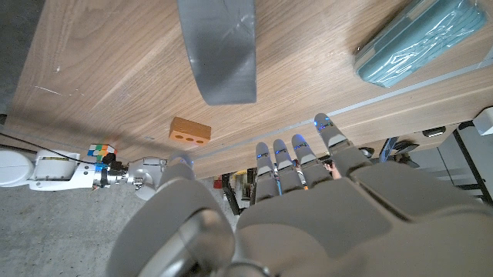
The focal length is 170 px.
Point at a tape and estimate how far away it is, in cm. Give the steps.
Location: (219, 46)
Edges: (187, 53), (255, 52)
Apparent size = sqrt((255 - 187)^2 + (53 - 52)^2) = 68 px
Actual size ≈ 5.1 cm
Distance from the camera = focal length * actual size / apparent size = 170 * 5.1 / 68 = 12.7 cm
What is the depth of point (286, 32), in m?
0.252
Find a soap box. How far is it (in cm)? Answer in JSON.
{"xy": [414, 40], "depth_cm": 21.2}
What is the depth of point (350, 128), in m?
0.505
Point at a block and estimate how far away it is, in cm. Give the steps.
Location: (189, 131)
Edges: (170, 127), (210, 137)
Apparent size = sqrt((210 - 170)^2 + (137 - 127)^2) = 41 px
Actual size ≈ 10.3 cm
Distance from the camera = focal length * actual size / apparent size = 170 * 10.3 / 41 = 42.7 cm
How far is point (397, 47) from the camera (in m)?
0.225
